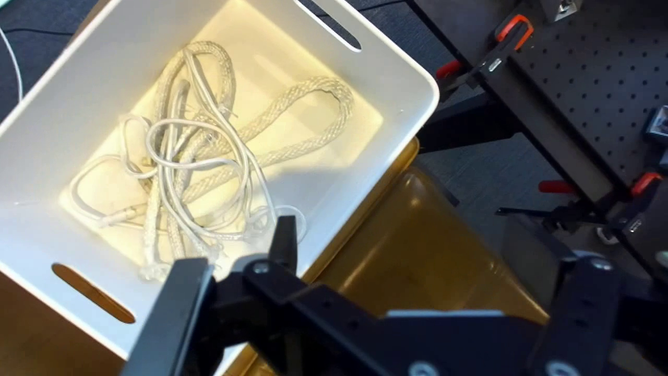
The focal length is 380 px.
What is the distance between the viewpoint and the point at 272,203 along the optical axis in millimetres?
509

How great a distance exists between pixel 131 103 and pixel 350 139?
28.3 cm

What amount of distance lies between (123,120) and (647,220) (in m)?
0.705

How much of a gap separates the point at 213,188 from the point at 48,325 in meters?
0.222

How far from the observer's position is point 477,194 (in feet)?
4.177

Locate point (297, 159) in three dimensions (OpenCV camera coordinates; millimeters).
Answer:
(-51, -40, 517)

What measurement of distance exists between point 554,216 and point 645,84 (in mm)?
205

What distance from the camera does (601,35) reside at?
1.597 feet

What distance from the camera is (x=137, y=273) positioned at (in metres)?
0.483

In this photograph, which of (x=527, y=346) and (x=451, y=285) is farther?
(x=451, y=285)

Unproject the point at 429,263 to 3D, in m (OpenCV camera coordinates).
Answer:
(0.138, 0.109, 0.559)

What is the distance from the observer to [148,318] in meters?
0.092

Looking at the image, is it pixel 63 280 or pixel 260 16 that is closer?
pixel 63 280

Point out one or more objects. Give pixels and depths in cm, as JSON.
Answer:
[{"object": "dark perforated table", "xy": [589, 104], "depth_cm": 48.7}]

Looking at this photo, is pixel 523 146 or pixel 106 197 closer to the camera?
pixel 106 197

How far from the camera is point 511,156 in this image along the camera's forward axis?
129.4 cm

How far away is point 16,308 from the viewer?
1.249ft

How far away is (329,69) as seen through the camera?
514 mm
